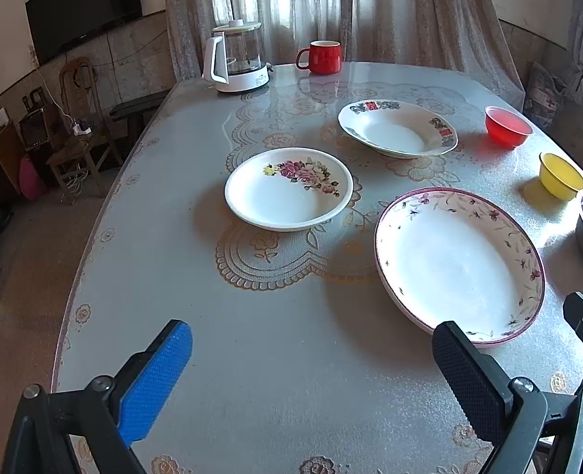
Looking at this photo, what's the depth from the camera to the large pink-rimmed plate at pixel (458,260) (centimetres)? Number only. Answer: 27.8
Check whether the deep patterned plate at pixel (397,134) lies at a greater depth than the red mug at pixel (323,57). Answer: no
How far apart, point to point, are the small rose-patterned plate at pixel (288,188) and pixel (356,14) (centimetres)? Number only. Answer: 174.1
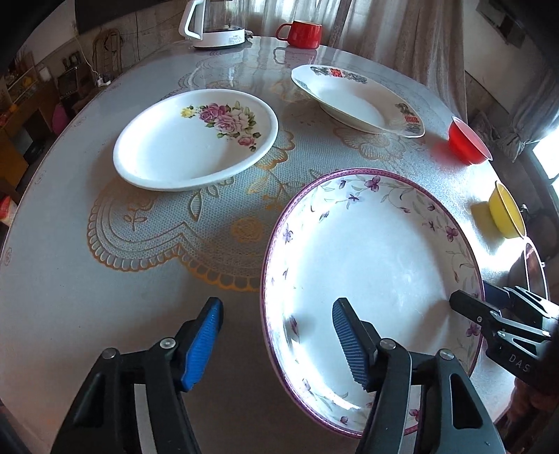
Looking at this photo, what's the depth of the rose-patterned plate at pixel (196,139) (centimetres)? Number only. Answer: 17.9
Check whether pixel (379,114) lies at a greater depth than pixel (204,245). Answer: yes
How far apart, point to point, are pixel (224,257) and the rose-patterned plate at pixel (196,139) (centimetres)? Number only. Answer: 12.4
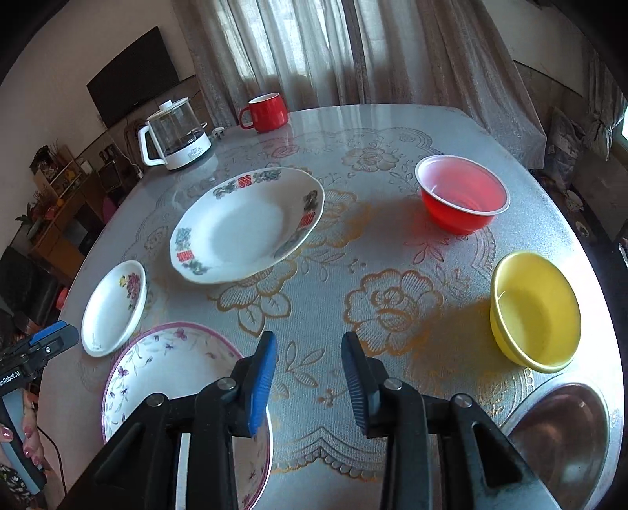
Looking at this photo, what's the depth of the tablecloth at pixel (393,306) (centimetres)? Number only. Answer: 20.6
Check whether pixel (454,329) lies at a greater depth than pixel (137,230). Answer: no
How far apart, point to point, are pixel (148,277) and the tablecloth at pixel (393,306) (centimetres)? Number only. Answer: 32.3
